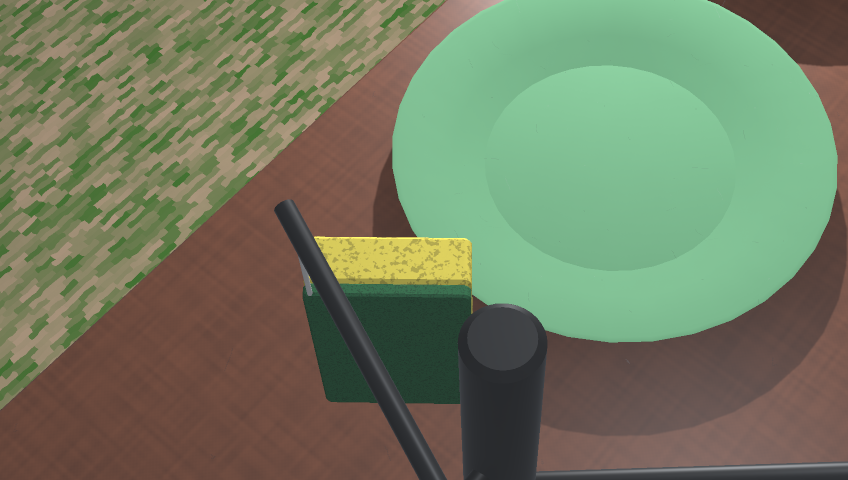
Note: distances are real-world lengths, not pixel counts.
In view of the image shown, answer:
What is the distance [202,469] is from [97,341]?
102 millimetres

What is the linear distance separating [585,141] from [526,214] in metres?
0.064

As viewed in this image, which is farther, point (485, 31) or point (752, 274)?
point (485, 31)

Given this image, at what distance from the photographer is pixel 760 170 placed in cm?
76.4

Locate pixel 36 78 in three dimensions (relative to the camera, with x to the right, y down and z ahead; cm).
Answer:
(-56.0, -23.3, 187.9)

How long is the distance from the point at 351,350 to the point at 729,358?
313 mm

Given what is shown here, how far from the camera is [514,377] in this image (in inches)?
10.45

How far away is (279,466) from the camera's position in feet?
2.260

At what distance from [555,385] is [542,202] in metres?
0.116

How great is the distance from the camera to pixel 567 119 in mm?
794

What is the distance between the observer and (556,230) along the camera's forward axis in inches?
29.66

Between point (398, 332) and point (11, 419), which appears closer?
point (398, 332)

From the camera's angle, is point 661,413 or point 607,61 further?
point 607,61

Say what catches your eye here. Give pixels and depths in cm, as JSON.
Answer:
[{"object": "plate", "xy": [617, 162], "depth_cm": 77.6}]

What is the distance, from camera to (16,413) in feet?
2.333

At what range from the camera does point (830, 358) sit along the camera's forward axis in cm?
70.8

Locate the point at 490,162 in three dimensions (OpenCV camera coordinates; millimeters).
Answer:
(40, -46, 780)

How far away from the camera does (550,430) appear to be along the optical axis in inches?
27.29
